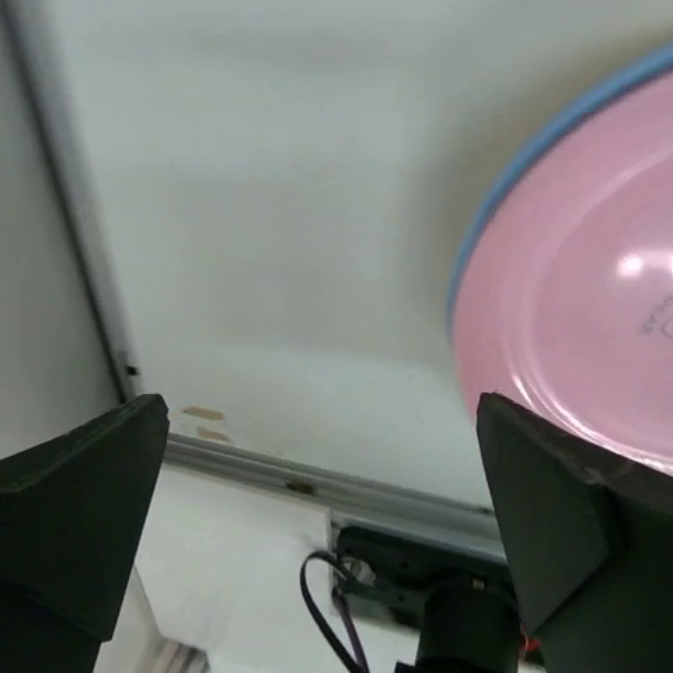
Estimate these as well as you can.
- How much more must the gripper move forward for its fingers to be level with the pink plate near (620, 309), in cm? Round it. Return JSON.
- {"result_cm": 7}
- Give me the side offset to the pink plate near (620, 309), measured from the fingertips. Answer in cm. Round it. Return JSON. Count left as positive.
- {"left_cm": -12}
